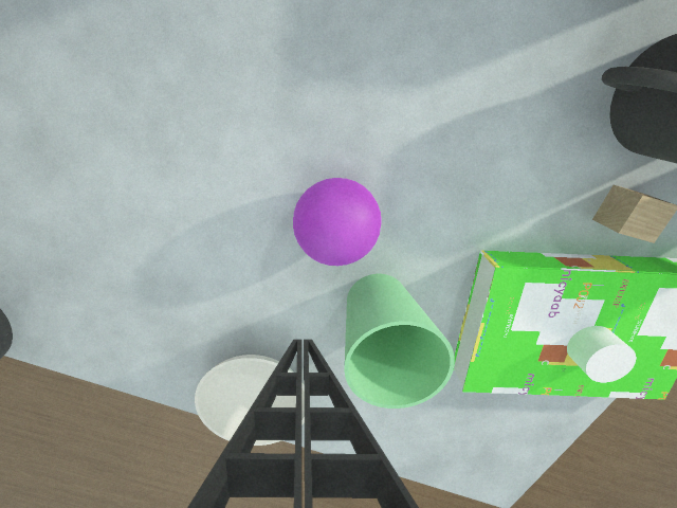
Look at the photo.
Operator: Which has the larger distance to the camera, the ball seen at (336, 221) or the cup seen at (392, 351)?
Robot: the cup
Operator: Which has the larger distance to the camera, the bowl seen at (236, 393) or the surface at (69, 192)?
Robot: the bowl seen at (236, 393)
Operator: Which has the larger distance to the camera, the surface at (296, 176) or the surface at (514, 382)?
Robot: the surface at (514, 382)
Operator: How far is it from the cup seen at (392, 351) over to the bowl seen at (236, 393)? [cm] Round it.
Robot: approximately 17 centimetres
Operator: Tell me: the book seen at (570, 298) or the surface at (402, 307), which is nearer the camera?
Robot: the surface at (402, 307)
